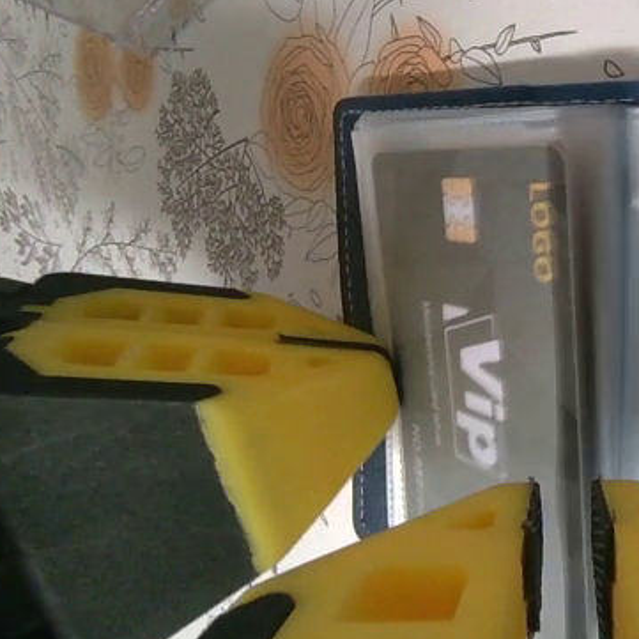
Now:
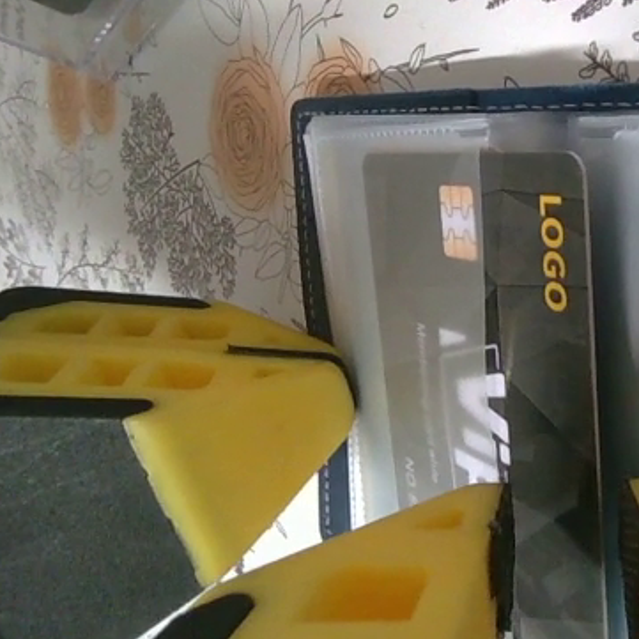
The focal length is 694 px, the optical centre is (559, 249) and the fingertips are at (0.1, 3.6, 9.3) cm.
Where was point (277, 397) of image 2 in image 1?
[330, 385]
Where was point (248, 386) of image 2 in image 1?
[304, 374]
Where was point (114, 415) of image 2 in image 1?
[185, 398]
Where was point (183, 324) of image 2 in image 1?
[229, 314]
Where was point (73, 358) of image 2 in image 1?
[131, 343]
